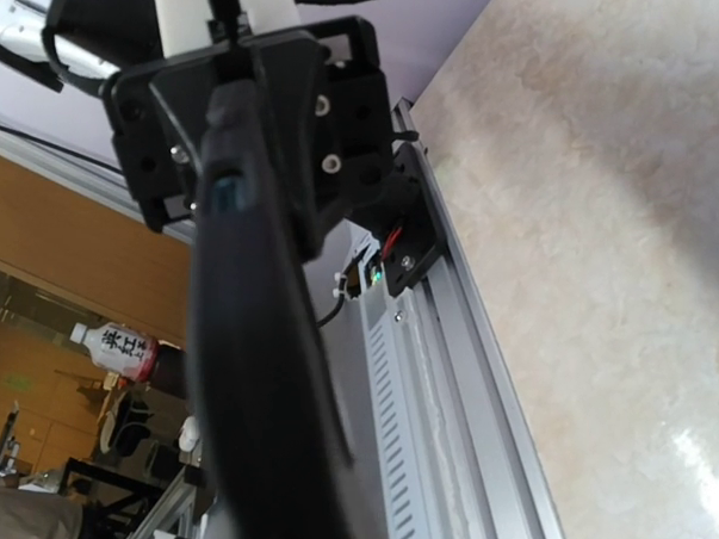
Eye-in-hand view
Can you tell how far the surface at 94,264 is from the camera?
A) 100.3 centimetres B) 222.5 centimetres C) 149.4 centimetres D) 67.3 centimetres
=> C) 149.4 centimetres
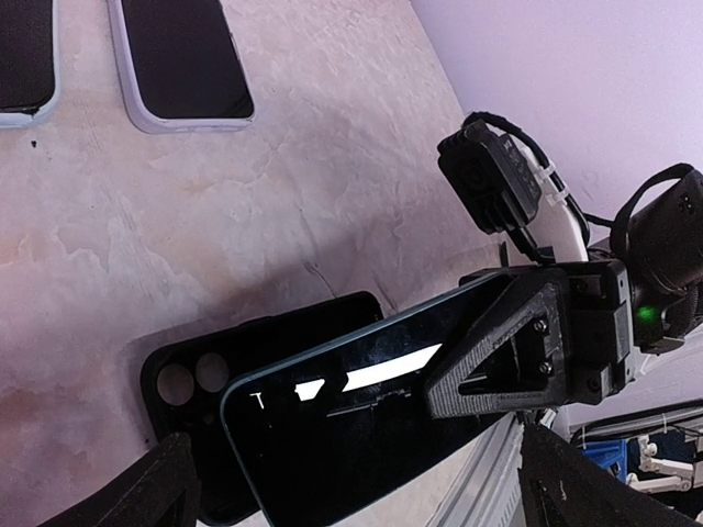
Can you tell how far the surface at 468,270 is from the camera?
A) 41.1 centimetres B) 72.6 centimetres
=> A) 41.1 centimetres
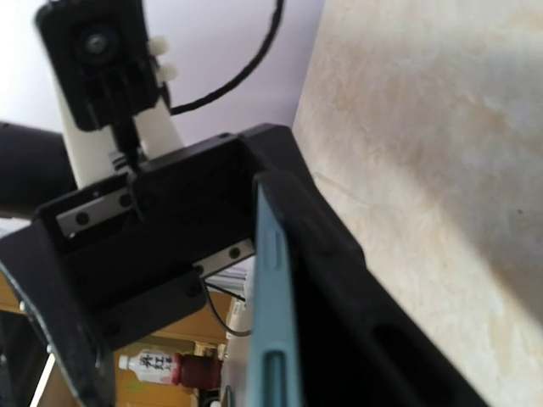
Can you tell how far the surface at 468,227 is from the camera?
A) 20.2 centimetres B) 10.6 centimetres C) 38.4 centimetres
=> A) 20.2 centimetres
